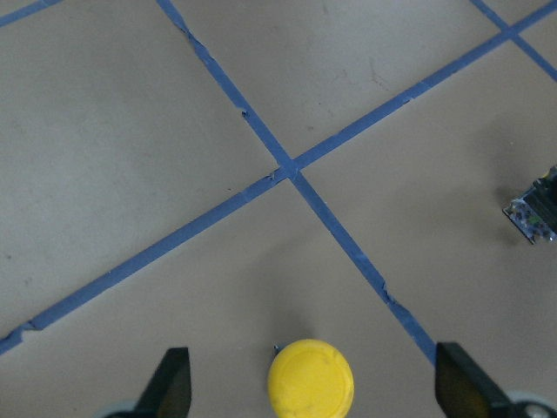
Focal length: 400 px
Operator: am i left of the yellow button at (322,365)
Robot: Yes.
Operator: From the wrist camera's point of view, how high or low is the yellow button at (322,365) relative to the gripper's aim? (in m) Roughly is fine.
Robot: Down: 0.03 metres.
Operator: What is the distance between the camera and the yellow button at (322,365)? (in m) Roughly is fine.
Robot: 0.22 metres.
